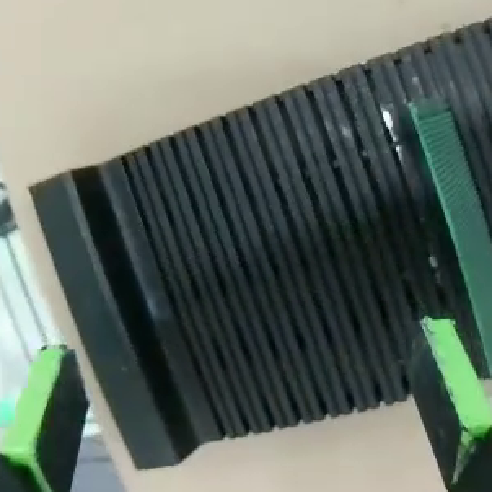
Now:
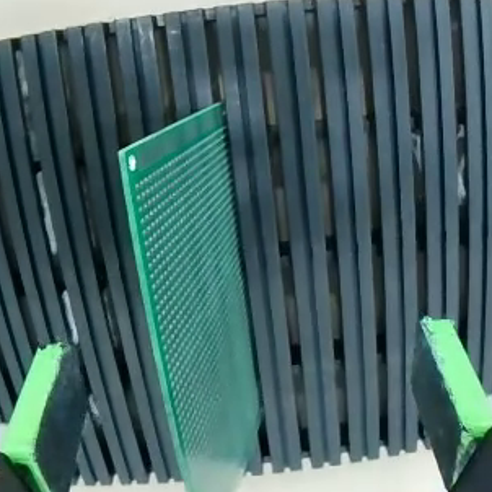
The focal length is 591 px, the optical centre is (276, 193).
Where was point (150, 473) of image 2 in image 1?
hidden
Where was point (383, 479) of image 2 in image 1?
out of view
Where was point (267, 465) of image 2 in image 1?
out of view
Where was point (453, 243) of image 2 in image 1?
out of view
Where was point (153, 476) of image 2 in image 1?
hidden
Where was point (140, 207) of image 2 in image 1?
[426, 141]
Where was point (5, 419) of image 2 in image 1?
[321, 363]
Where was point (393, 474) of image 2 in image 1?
out of view
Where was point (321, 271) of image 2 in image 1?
out of view
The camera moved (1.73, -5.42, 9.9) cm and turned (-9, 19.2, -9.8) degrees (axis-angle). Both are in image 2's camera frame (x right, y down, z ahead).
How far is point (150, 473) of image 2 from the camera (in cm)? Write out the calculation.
In image 1: hidden, so can't triangulate
Depth by eye ≈ 22.3 cm
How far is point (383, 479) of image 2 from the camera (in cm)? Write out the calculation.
In image 1: out of view, so can't triangulate
Depth by eye ≈ 24.9 cm
